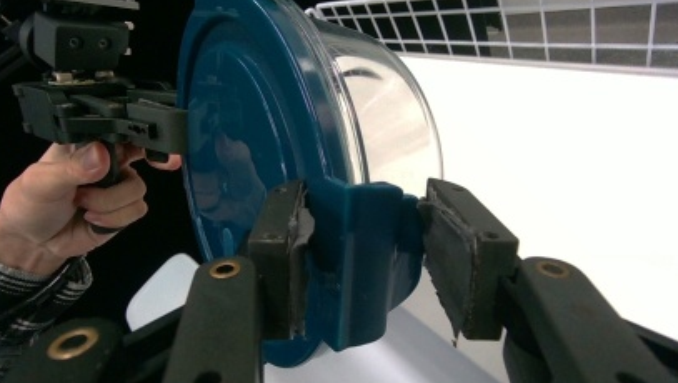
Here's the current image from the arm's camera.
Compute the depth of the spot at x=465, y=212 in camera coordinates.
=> 7.9cm.
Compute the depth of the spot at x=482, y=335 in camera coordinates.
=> 7.5cm.
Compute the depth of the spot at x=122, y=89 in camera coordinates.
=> 24.4cm.
